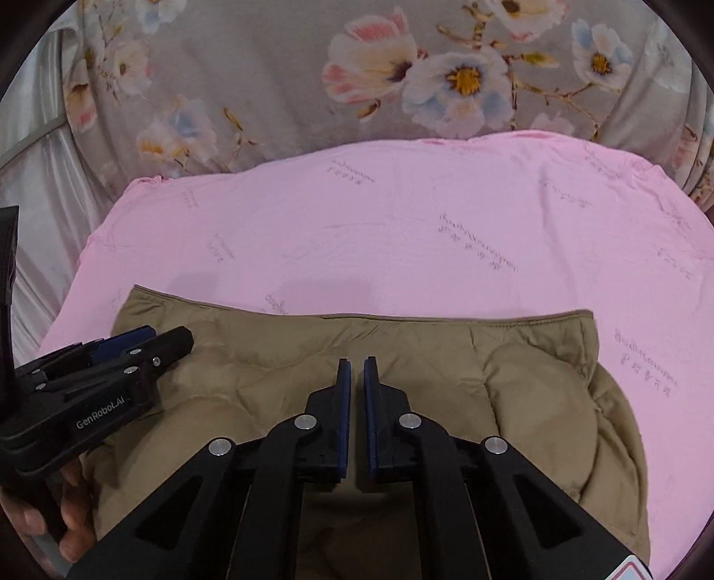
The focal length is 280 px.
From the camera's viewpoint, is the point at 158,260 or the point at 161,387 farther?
the point at 158,260

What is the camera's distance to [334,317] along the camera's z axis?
164 millimetres

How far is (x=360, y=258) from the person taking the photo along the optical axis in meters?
0.290

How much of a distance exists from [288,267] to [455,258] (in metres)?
0.183

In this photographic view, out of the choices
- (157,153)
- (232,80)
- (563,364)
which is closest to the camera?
(563,364)

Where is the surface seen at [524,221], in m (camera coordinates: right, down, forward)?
(0.200, -0.094, 0.282)

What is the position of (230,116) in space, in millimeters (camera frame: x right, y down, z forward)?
(-265, -377, 430)

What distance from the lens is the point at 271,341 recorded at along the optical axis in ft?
0.509

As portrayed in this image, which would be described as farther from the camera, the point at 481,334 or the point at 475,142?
the point at 475,142

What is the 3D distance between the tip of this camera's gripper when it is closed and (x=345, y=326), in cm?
3.7

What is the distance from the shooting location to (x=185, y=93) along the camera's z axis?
364 mm

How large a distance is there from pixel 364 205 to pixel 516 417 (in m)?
0.310

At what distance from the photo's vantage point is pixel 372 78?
1.213 feet

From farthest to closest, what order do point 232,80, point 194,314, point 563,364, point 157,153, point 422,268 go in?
point 157,153
point 232,80
point 422,268
point 194,314
point 563,364

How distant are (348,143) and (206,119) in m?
0.319

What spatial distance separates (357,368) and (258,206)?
375mm

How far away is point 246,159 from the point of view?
529 mm

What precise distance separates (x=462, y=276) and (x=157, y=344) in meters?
0.248

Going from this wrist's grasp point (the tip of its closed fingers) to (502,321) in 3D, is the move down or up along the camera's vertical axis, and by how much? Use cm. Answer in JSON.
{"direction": "up", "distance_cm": 2.3}

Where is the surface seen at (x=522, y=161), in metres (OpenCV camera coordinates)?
(0.288, -0.242, 0.379)

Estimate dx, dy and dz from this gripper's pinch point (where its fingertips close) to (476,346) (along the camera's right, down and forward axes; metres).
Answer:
(0.064, -0.010, 0.013)

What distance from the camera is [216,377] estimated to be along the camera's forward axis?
13.6cm

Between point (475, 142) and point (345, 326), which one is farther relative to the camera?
point (475, 142)

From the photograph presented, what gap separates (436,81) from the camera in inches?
14.22

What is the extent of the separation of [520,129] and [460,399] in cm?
55.8

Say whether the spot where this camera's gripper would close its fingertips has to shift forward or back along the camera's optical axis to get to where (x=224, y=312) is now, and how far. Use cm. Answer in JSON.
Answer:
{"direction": "forward", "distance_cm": 5.3}

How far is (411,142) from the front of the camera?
0.453 metres
